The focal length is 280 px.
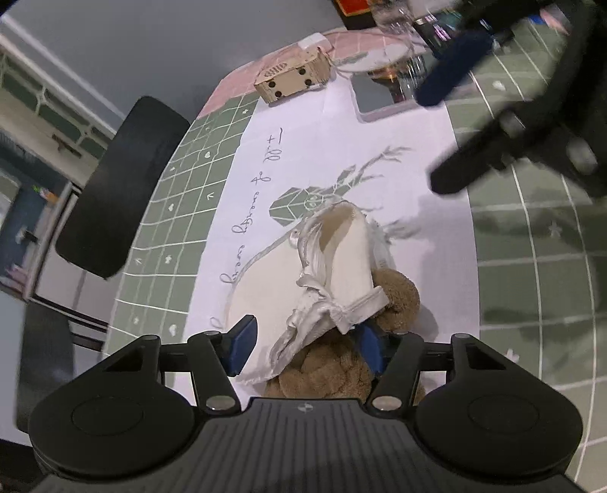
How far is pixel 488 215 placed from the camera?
17.7 centimetres

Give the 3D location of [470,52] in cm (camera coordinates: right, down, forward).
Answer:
(8.4, -10.1, 9.8)

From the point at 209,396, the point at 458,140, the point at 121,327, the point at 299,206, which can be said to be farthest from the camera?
the point at 121,327

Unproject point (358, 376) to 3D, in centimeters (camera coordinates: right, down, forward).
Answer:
(3.0, 6.8, 14.5)

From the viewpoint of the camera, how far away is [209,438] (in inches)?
1.83

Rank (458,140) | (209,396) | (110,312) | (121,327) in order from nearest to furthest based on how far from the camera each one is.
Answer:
(209,396) → (458,140) → (121,327) → (110,312)

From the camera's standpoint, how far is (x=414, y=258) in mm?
196

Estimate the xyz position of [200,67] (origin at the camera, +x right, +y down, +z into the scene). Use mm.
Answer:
(-269, -479, 585)

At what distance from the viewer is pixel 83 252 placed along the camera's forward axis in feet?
1.426

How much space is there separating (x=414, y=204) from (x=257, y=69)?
1.565 ft

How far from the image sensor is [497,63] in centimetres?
21.7

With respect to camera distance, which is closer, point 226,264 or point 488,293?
point 488,293

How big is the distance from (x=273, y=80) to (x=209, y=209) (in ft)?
0.684

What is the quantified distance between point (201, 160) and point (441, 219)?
0.370m

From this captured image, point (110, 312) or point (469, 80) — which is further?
point (110, 312)

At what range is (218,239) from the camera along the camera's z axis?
314 millimetres

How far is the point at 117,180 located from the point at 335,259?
0.498m

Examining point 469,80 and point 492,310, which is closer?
point 492,310

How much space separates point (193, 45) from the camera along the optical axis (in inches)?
20.45

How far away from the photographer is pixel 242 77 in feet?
1.673

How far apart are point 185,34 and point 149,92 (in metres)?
0.266

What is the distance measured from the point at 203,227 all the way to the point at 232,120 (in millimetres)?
209

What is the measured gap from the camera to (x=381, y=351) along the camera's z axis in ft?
0.338
